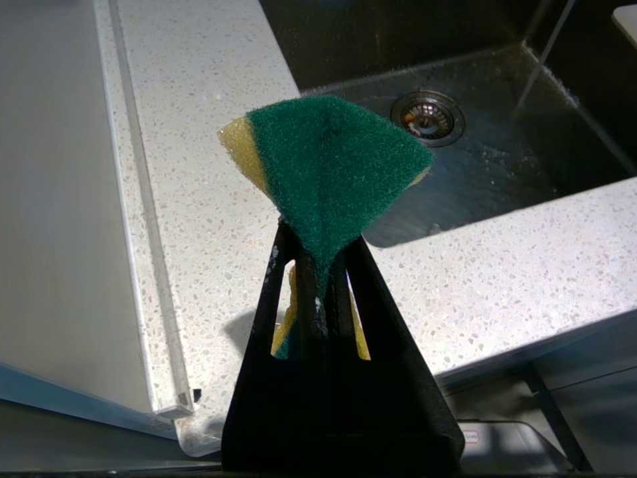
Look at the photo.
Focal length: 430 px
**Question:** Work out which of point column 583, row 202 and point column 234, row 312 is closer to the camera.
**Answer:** That would be point column 234, row 312.

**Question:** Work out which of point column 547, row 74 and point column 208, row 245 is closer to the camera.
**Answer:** That would be point column 208, row 245.

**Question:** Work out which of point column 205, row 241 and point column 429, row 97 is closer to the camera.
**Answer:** That would be point column 205, row 241.

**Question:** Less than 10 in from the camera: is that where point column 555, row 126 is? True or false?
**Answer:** False

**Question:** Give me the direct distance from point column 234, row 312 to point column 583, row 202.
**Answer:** About 9.6 in.

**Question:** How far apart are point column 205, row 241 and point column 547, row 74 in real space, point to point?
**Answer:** It's about 24.2 in.

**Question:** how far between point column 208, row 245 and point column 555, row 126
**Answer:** roughly 22.0 in

